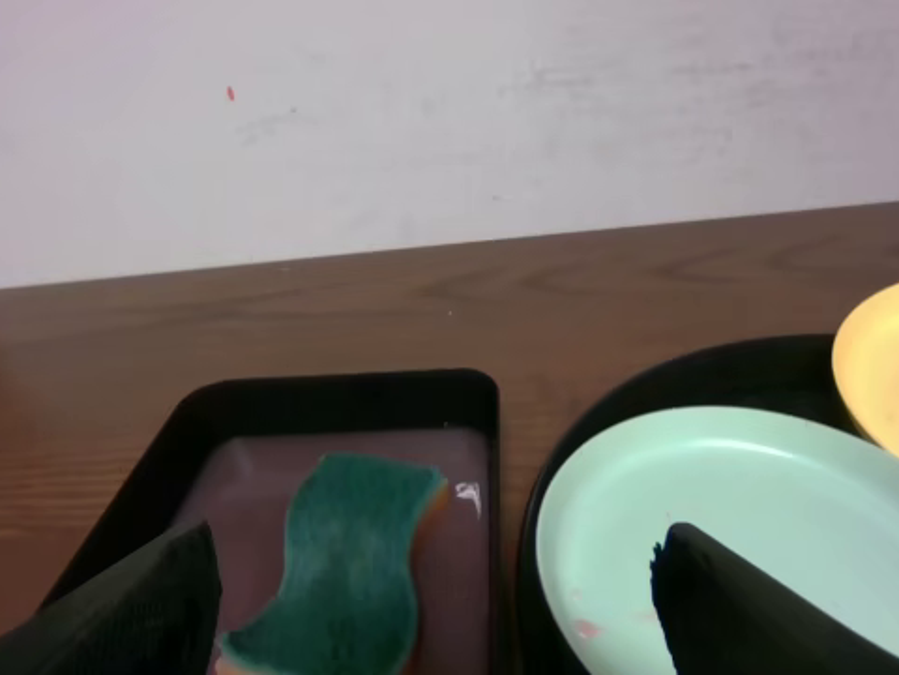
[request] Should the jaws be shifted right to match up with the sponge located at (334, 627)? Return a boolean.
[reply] False
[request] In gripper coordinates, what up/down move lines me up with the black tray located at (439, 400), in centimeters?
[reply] 11.9 down
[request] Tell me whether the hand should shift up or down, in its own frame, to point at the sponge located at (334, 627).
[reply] down
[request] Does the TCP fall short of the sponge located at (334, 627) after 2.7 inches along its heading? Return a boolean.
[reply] True
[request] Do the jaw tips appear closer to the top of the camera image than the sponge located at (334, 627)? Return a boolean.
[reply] True
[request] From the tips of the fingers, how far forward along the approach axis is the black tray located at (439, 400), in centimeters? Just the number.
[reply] 23.7
